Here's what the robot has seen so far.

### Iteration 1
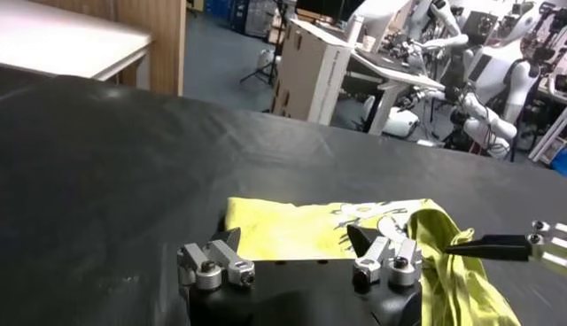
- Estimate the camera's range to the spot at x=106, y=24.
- 98.8 centimetres
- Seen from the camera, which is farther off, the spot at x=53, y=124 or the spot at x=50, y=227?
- The spot at x=53, y=124

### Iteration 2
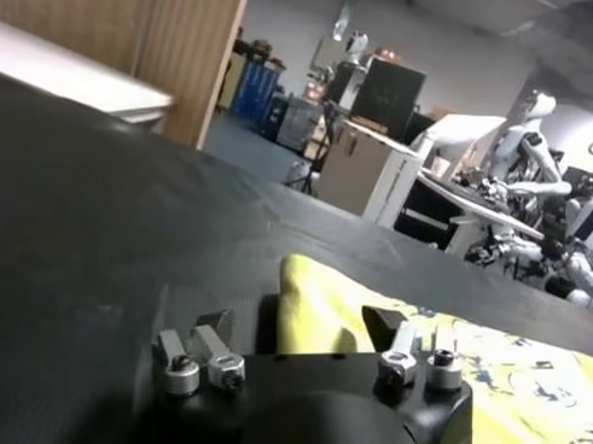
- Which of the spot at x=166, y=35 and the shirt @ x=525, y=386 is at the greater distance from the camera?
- The spot at x=166, y=35
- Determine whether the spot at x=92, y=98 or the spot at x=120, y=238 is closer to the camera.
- The spot at x=120, y=238
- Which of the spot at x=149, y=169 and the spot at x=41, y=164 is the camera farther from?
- The spot at x=149, y=169
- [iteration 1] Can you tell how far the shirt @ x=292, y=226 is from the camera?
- 30.5 centimetres
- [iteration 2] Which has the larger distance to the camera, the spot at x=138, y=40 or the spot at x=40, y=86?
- The spot at x=138, y=40
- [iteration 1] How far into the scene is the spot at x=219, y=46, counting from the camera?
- 445.0 centimetres
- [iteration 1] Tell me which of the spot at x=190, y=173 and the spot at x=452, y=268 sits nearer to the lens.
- The spot at x=452, y=268
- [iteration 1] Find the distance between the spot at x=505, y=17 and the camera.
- 175.1 centimetres
